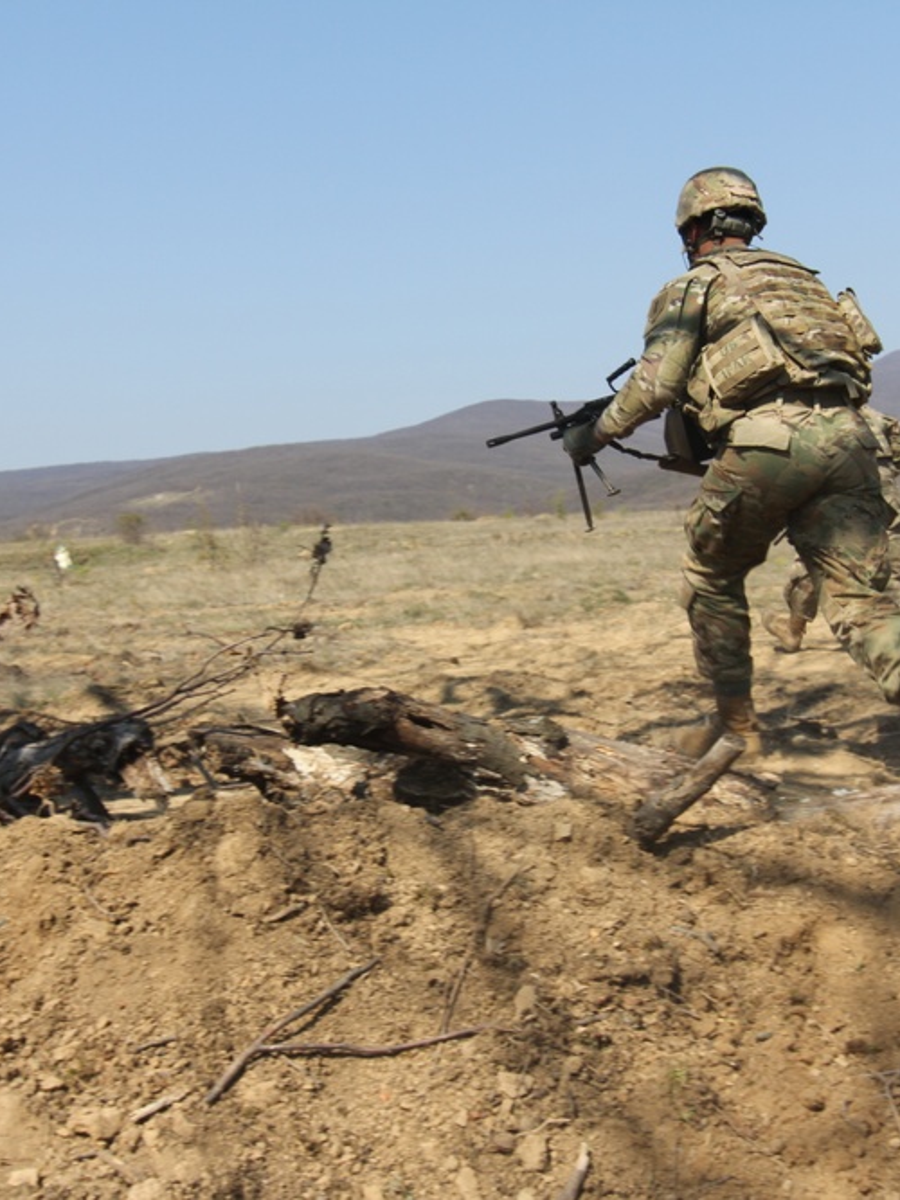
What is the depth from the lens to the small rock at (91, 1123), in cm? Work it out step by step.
Edges: (66, 1122), (124, 1125)
Real size across the view ≈ 10.3 cm
Size in the image = √((124 - 66)² + (1125 - 1122)²) = 58 px
Focal length ≈ 1370 px
Depth = focal length · real size / size in the image = 1370 · 10.3 / 58 = 243.3 cm
